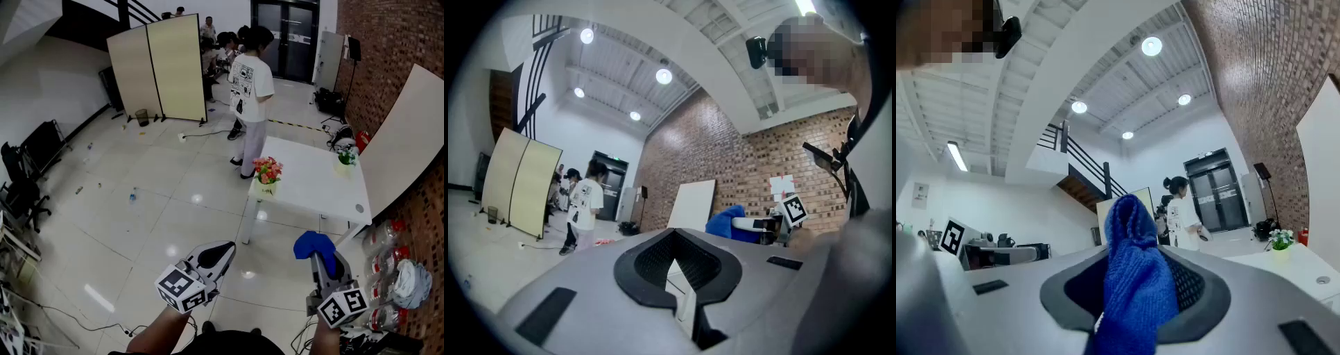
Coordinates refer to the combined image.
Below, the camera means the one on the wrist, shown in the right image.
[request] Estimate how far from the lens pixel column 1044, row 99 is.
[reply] around 130.6 cm
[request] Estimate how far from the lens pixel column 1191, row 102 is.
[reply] around 546.0 cm
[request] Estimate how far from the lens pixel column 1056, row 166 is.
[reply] around 331.7 cm
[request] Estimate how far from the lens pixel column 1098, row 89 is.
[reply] around 486.7 cm
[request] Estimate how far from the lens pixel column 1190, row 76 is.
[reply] around 402.8 cm
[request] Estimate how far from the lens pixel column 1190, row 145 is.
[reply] around 536.7 cm
